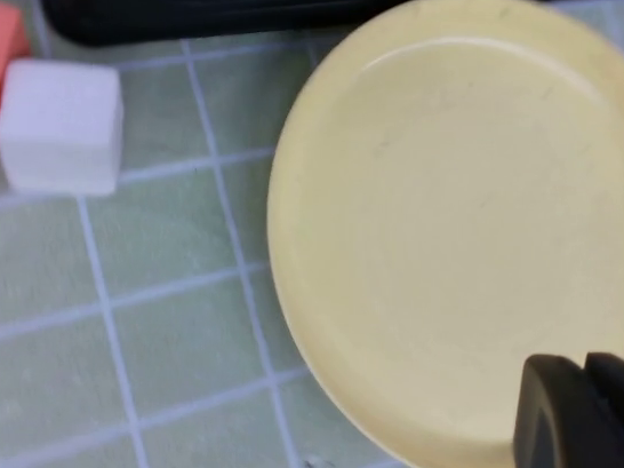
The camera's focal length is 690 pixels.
How far would I have to move to get from the white cube @ (62,126) to the plate @ (461,212) in a straight line, in cm? Roughly is fine.
15 cm
How far would I have to move to get from the surface at (418,144) to the surface at (96,222) in a straight line, in cm? Roughly is fine.
12 cm
How far would I have to move to get from the surface at (351,288) to the surface at (90,64) in a straight line, in cm? Roughly is fine.
12 cm
How far would I have to move to get from the surface at (374,144) to the surface at (272,89) in a straight line, in cm? Roughly is fine.
4 cm
Quick one: depth of the plate @ (461,212), in cm? Roughly is fine.
27 cm
Depth to the white cube @ (62,126), please. Answer in cm. Roughly is fine.
20 cm
